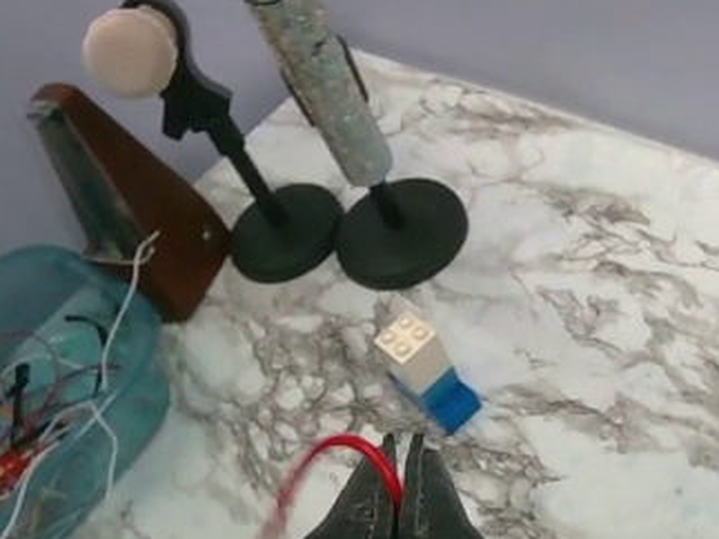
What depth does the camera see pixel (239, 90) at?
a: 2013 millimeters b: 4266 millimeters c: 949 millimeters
c
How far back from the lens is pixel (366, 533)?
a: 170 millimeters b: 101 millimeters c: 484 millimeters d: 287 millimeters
b
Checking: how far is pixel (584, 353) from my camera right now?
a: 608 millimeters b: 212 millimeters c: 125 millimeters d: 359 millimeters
a
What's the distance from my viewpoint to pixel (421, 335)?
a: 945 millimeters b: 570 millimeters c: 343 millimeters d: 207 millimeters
b
